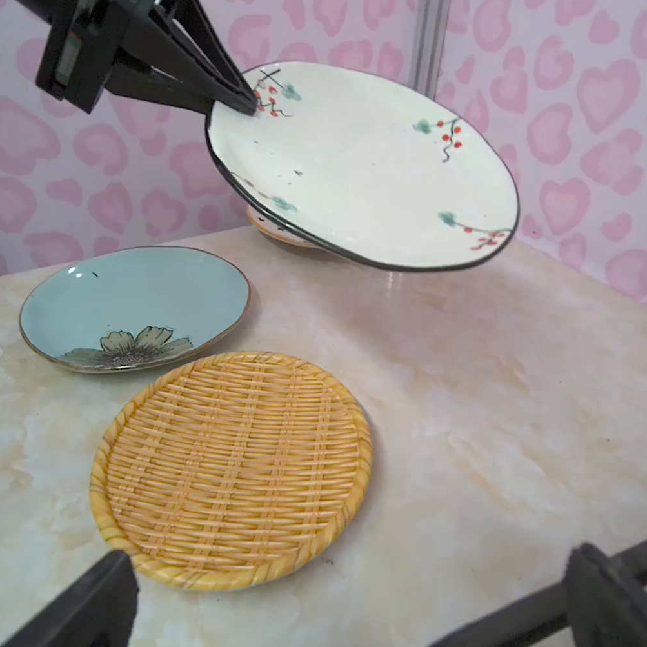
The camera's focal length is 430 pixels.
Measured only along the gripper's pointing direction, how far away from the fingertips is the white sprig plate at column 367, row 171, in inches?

9.0 in forward.

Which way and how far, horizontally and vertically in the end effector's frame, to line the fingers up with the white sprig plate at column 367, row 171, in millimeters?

Move the gripper 18 mm right and 45 mm up.

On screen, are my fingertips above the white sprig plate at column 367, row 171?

No.

